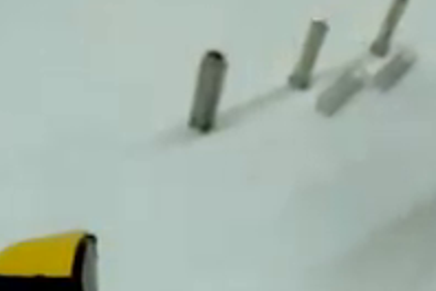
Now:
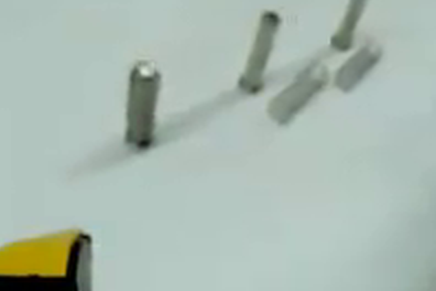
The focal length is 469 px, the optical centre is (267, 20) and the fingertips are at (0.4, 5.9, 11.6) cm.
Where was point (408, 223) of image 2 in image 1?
out of view
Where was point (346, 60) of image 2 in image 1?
[384, 65]
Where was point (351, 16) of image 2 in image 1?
[388, 25]
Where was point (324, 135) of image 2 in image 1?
[365, 130]
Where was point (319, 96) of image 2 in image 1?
[359, 95]
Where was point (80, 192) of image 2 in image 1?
[142, 171]
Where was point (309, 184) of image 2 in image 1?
[352, 171]
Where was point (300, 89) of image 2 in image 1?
[343, 87]
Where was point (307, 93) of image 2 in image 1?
[349, 92]
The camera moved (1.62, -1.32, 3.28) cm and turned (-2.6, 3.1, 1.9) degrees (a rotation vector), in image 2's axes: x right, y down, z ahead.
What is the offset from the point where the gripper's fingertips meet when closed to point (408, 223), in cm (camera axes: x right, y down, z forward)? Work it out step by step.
In image 1: out of view, so can't triangulate
Depth by eye: about 24.1 cm
Right of the camera: about 8.0 cm
Down from the camera: about 11.6 cm
From the fingertips = (right, down, depth) - fingertips = (8.0, 11.6, 24.1) - (0.4, 5.9, 11.6) = (7.6, 5.7, 12.5) cm
If I closed now, would that point be between the fingertips? no
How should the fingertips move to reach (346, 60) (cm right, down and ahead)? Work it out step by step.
In image 1: (384, 65)
Lens distortion: small
Without the rotation = (384, 65) rotated by (2.6, -3.1, -1.9) degrees = (358, 40)
Disparity in y = 40 - 60 = -20 px
Pixels from centre = 40 - 20 = 20 px
Depth = (focal length * move down - pixels from centre * move ahead) / disparity = (469 * (-1.32) - 20 * 3.28) / (-20) = (-619.08 - 65.6) / (-20) = -684.68 / (-20) = 34.2 cm
Right of the camera = (x - centre x) * depth / focal length = (346 - 267) * 34.2 / 469 = 5.8 cm
Down from the camera = (y - centre y) * depth / focal length = (60 - 20) * 34.2 / 469 = 2.9 cm
From the fingertips = (right, down, depth) - fingertips = (5.8, 2.9, 34.2) - (0.4, 5.9, 11.6) = (5.4, -3.0, 22.6) cm
If I closed now, would that point be between the fingertips? no
